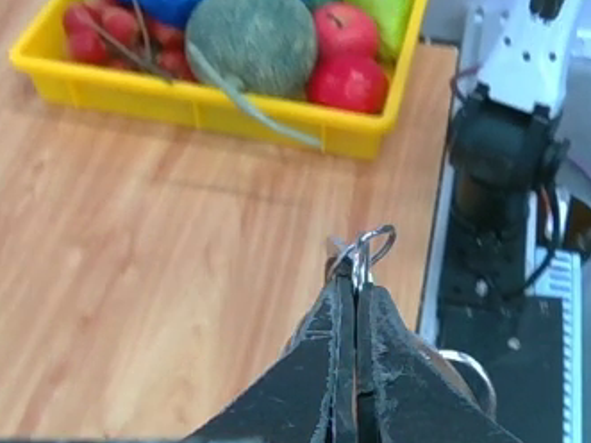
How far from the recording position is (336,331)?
0.12m

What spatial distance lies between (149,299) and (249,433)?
0.57 m

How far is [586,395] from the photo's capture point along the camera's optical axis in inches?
22.54

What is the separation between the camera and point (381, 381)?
0.323 feet

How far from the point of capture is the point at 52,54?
776 mm

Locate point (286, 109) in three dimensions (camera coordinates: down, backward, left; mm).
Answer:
(-99, -687, 6)

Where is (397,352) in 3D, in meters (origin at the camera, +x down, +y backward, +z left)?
(0.019, -0.109, -0.015)

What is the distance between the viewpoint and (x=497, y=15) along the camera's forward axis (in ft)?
2.79

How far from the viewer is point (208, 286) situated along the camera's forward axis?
65.0 cm

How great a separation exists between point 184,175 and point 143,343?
17.7cm

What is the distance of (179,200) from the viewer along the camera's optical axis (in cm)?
70.8

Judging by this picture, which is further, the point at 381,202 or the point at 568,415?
the point at 381,202

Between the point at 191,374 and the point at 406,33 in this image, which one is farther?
the point at 406,33

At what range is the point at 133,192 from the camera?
71.7cm

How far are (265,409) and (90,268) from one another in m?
0.60

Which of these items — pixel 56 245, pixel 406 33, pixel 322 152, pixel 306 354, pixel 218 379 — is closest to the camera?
pixel 306 354

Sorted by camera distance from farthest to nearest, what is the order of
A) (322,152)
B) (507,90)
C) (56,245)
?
(322,152) > (56,245) > (507,90)

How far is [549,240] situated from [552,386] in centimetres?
13.0

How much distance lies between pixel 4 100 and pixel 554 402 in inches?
23.39

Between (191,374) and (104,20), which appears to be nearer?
(191,374)

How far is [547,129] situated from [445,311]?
0.559 feet

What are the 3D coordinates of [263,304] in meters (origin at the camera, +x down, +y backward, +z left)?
(0.068, -0.637, 0.025)

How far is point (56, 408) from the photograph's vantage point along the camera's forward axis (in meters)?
0.58
